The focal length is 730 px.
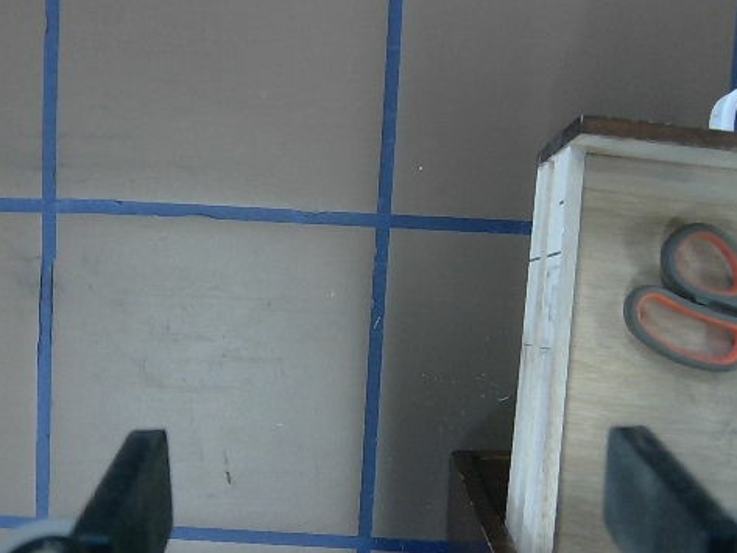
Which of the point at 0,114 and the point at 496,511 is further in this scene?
the point at 0,114

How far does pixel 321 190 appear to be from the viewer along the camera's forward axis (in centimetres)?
51.5

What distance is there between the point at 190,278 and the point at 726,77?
402 mm

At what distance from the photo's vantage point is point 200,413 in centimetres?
52.8

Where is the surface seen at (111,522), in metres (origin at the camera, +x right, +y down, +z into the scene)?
(-0.039, 0.037, 0.109)

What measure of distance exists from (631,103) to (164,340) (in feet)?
1.22

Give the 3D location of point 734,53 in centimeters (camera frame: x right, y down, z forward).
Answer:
(25.4, -15.5, 51.3)

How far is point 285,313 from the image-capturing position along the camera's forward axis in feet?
1.71

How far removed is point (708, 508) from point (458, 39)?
1.453 feet

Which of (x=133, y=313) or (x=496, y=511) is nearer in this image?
(x=496, y=511)

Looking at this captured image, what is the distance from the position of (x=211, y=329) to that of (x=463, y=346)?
18.2cm

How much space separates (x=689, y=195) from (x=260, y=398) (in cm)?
31.1

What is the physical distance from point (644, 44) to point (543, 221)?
19.3 cm

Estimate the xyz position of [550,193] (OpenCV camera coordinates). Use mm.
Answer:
(98, -45, 398)

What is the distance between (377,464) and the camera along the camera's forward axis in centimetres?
53.5

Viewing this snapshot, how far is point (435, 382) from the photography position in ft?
1.74

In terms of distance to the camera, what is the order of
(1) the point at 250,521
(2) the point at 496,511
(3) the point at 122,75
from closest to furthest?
(2) the point at 496,511 < (3) the point at 122,75 < (1) the point at 250,521

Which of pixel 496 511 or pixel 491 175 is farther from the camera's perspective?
pixel 491 175

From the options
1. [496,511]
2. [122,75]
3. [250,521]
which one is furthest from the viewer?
[250,521]

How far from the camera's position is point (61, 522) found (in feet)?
1.67

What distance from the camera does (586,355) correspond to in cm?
41.7

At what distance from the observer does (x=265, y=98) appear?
0.51 meters

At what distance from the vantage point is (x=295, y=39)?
0.50m
